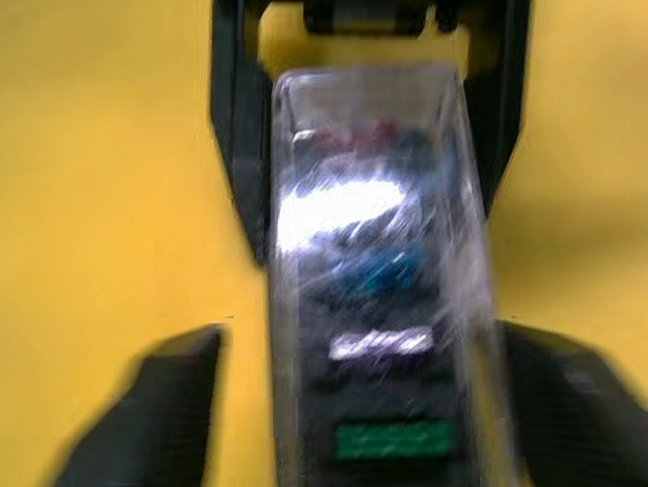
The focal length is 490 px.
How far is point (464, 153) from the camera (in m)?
0.10
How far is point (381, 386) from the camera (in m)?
0.10
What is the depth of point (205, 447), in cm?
9.1
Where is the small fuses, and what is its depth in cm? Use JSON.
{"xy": [394, 437], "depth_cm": 9.5}
